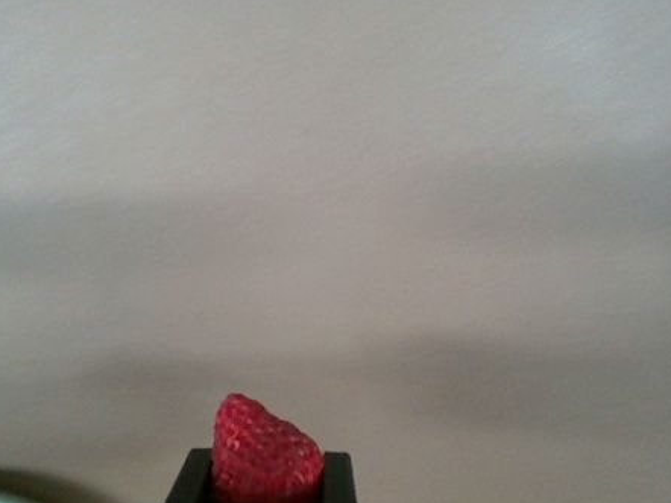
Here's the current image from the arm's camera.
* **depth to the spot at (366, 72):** 216 millimetres
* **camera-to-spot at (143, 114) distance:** 221 millimetres
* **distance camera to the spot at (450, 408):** 239 millimetres
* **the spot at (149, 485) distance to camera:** 250 millimetres
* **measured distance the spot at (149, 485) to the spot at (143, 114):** 158 millimetres
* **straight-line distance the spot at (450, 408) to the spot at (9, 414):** 190 millimetres
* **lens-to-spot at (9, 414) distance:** 246 millimetres
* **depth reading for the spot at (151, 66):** 217 millimetres
